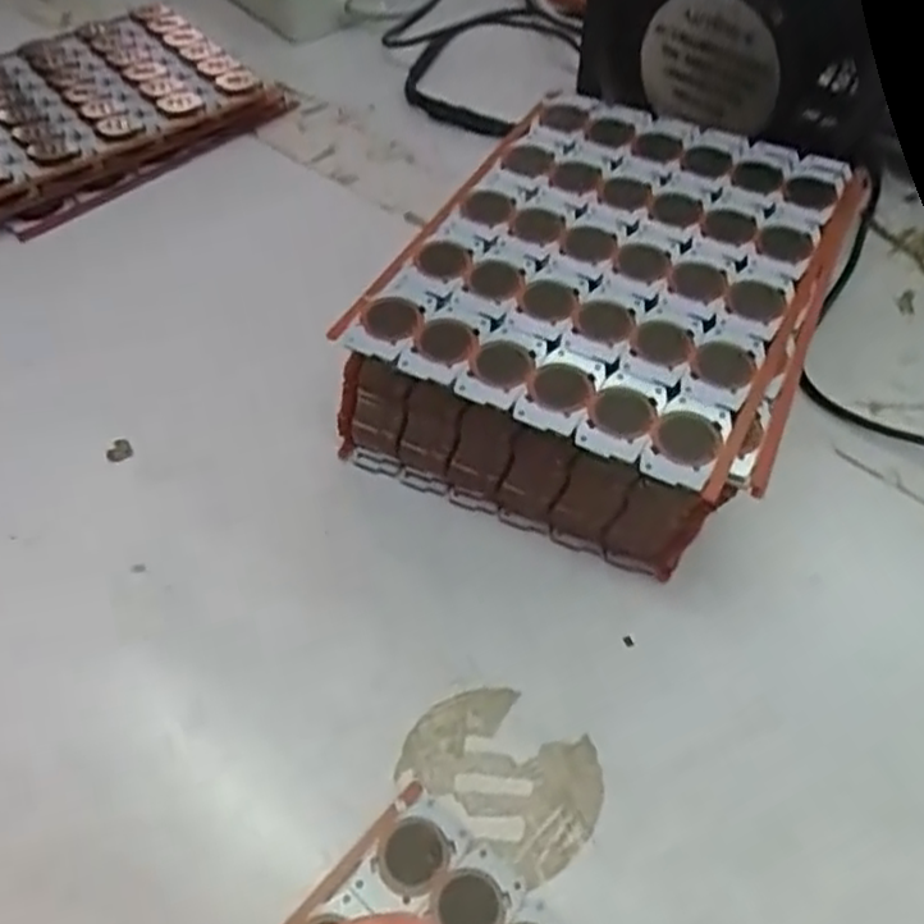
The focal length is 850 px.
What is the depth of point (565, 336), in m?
0.26
